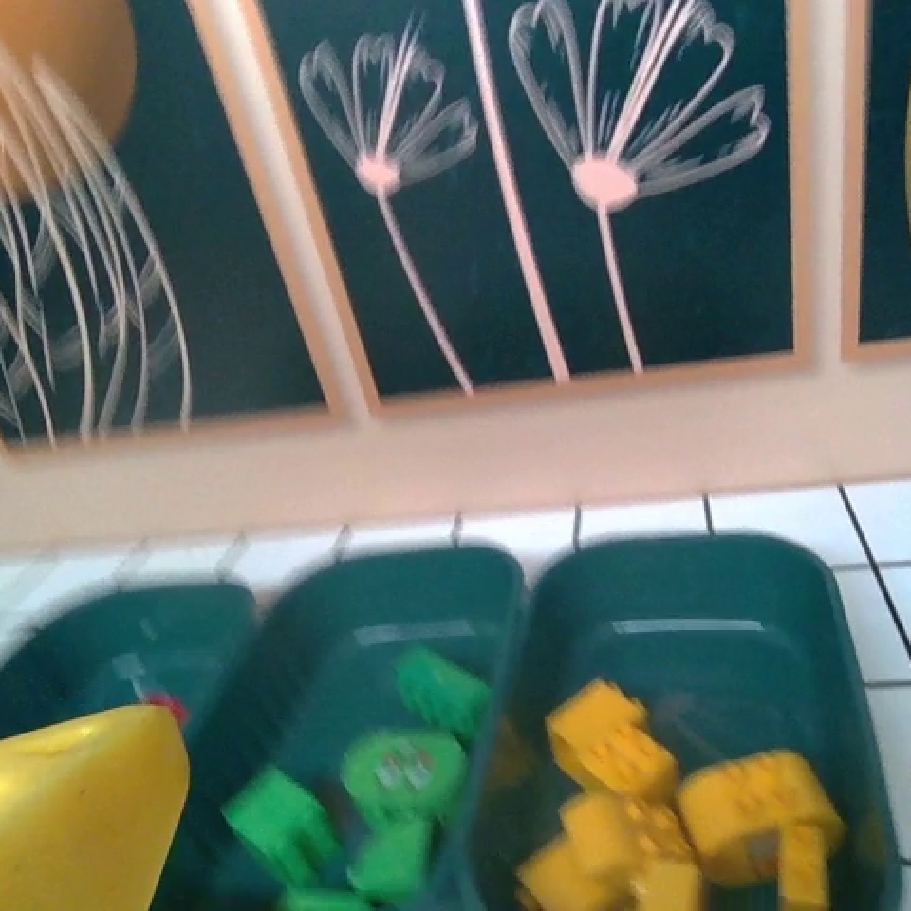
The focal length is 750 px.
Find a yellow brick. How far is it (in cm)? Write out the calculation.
Location: (801, 855)
Edge pixels: (779, 868), (826, 868)
Size in the image = 826 - 779 = 47 px
Physical size ~ 1.8 cm
Distance = focal length * physical size / size in the image = 750 * 1.8 / 47 = 28.7 cm
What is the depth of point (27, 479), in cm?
66.3
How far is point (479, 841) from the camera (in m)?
0.30
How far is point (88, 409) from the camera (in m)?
0.62
